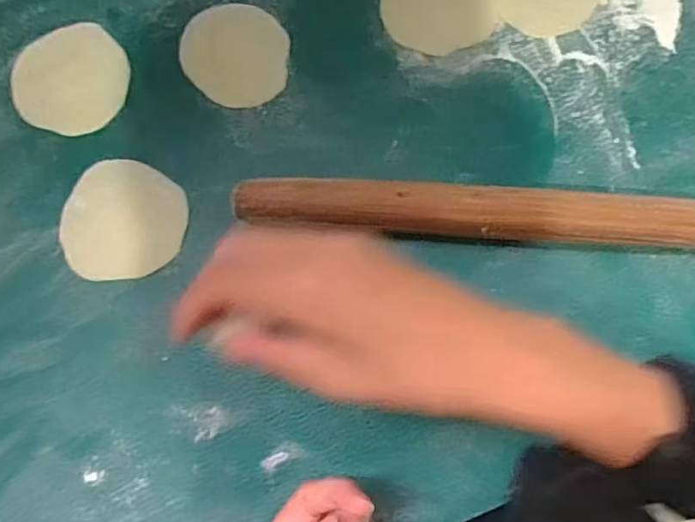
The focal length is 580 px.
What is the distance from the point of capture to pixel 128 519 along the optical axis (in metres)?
0.31

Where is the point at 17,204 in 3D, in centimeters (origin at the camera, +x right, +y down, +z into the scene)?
(-18.1, -3.1, 33.4)

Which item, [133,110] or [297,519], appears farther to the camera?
[133,110]

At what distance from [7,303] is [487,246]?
0.859 ft

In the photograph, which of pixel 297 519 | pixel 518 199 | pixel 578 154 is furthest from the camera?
pixel 578 154

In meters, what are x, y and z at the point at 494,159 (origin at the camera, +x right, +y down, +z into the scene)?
(0.083, -0.057, 0.325)

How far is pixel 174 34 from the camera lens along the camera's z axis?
343 mm

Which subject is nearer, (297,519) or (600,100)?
(297,519)

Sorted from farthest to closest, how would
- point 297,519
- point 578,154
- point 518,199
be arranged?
point 578,154 → point 518,199 → point 297,519

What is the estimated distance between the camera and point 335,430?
0.31 metres

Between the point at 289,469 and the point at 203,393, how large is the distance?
62 millimetres

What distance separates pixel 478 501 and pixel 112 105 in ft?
0.97

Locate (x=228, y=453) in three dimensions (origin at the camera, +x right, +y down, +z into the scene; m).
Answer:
(-0.063, 0.104, 0.310)

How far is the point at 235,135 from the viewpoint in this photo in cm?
33.4

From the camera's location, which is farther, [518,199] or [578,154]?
[578,154]

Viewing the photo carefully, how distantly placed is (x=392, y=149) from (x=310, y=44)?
0.08 meters

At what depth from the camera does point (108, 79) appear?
1.121 feet

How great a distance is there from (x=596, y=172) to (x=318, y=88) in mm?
162

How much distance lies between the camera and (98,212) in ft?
1.08

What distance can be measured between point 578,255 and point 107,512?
28.6cm

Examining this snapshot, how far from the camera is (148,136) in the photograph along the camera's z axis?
0.34m

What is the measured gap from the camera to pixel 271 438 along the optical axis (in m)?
0.31

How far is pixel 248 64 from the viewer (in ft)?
1.10
